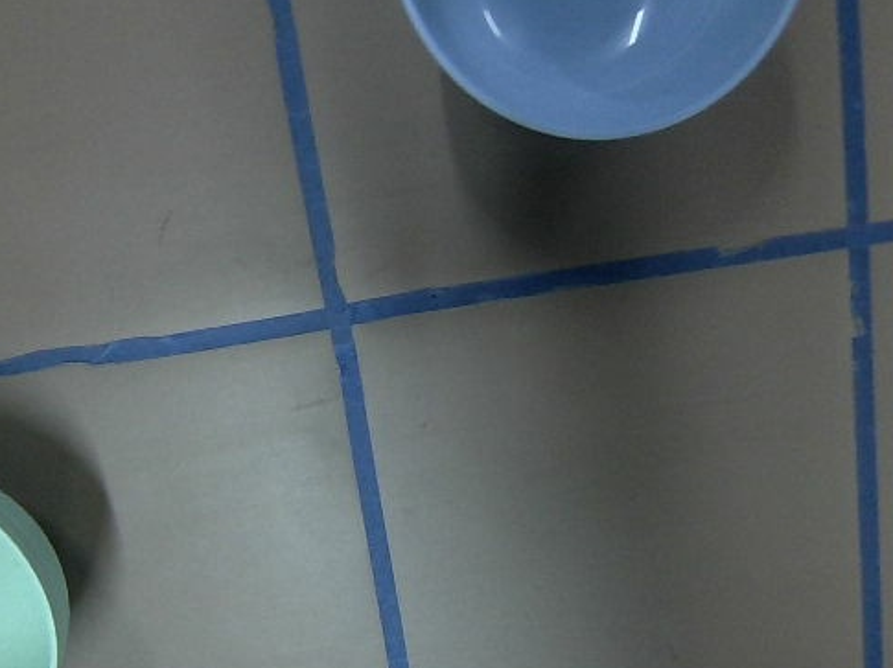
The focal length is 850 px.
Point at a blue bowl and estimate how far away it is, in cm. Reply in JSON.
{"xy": [580, 63], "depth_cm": 35.9}
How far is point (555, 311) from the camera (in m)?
0.395
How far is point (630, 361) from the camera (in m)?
0.400
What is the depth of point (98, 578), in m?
0.423
